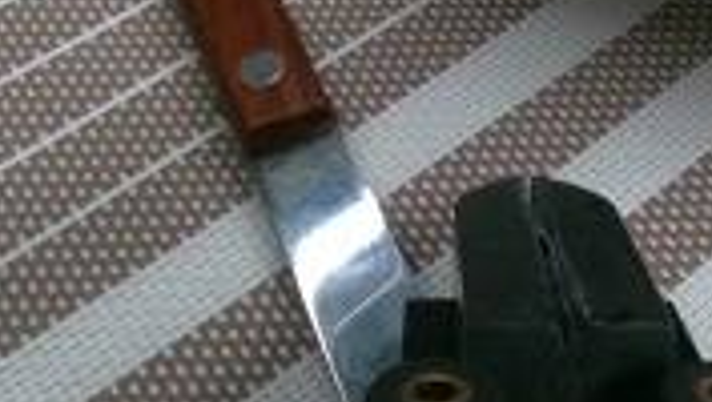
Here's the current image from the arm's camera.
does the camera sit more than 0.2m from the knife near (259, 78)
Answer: Nope.
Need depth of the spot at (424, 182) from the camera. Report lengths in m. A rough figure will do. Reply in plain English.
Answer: The spot at (424, 182) appears at a camera distance of 0.12m.
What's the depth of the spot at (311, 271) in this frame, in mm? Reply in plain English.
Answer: The spot at (311, 271) appears at a camera distance of 113mm.
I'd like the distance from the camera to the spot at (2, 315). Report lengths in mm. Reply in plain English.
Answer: The camera sees the spot at (2, 315) at a depth of 115mm.
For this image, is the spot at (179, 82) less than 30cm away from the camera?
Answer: Yep.
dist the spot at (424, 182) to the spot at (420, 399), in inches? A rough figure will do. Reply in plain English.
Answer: The spot at (420, 399) lies at a distance from the spot at (424, 182) of about 2in.
